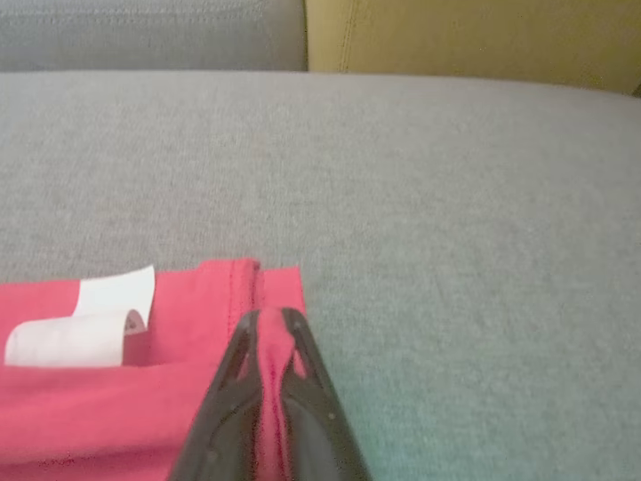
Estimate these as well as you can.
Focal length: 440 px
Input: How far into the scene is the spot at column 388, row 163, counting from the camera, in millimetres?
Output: 240 millimetres, roughly.
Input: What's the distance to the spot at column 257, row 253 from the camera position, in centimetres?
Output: The spot at column 257, row 253 sits about 18.7 centimetres away.
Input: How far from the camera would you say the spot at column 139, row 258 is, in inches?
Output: 6.9 inches from the camera.
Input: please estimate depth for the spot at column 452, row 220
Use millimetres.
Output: I'd estimate 217 millimetres.
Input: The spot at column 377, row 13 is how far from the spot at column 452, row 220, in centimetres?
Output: About 23.2 centimetres.
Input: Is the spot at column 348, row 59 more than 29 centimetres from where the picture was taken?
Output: yep
